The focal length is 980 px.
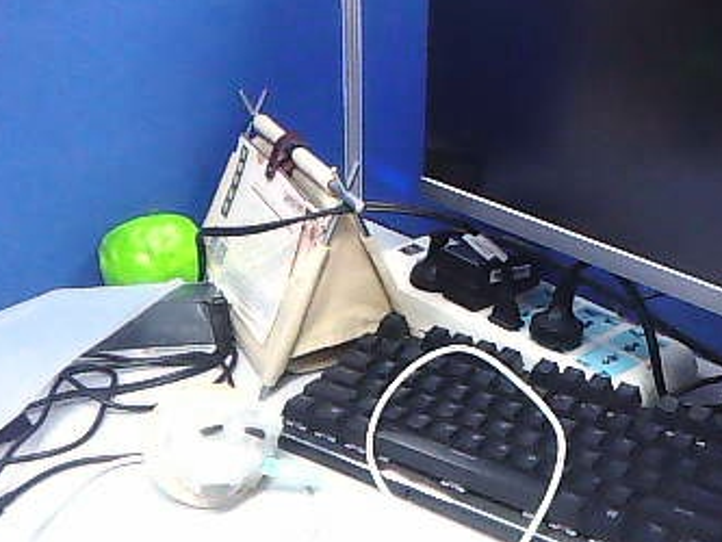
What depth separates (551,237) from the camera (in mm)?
609

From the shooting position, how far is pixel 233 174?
81.1 cm

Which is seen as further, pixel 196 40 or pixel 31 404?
pixel 196 40

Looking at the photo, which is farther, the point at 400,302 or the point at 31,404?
the point at 400,302

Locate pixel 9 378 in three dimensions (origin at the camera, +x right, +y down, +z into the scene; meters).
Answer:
(-0.221, 0.068, 0.649)

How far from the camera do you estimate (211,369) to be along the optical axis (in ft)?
2.41

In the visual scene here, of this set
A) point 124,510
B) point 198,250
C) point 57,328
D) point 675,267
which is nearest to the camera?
point 675,267

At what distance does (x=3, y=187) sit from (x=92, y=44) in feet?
0.40

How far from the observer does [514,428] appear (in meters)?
0.60

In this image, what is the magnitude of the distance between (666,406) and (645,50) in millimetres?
220

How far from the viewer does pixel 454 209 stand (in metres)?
0.67

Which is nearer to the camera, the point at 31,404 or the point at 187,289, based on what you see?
the point at 31,404

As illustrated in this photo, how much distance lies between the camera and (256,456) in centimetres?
57.9

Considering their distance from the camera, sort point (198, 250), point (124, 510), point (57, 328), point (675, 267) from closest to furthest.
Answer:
point (675, 267)
point (124, 510)
point (57, 328)
point (198, 250)

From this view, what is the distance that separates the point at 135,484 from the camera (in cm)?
62.2

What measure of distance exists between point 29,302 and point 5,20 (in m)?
0.20

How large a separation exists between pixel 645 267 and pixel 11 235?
1.511 ft

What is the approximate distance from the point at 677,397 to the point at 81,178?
472 mm

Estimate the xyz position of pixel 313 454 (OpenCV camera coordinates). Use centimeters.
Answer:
(-2.9, 11.4, 62.1)

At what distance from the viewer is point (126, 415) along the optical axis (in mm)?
686

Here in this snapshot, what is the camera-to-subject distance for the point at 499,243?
722 mm

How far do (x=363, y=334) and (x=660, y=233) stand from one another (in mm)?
244

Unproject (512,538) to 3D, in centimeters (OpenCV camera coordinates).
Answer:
(8.6, 15.2, 55.4)
